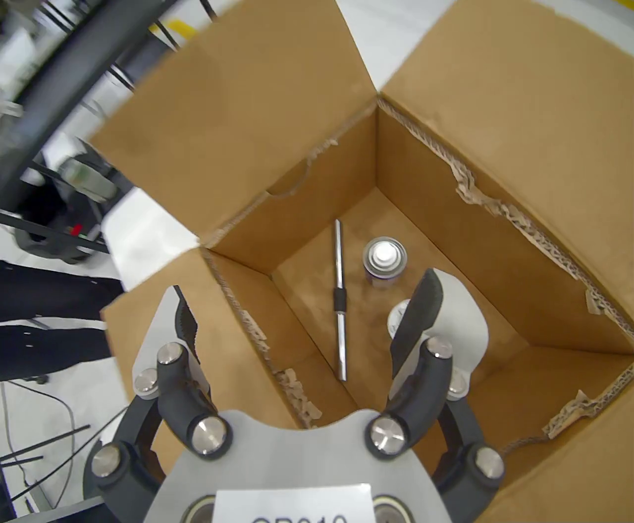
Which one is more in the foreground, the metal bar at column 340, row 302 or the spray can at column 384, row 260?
The spray can
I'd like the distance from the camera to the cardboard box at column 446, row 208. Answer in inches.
9.6 in
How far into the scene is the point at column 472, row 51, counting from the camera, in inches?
7.3 in
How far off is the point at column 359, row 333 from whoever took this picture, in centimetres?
33.1 cm
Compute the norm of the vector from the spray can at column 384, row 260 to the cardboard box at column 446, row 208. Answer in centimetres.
8.5 cm
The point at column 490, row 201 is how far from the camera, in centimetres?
18.8 cm
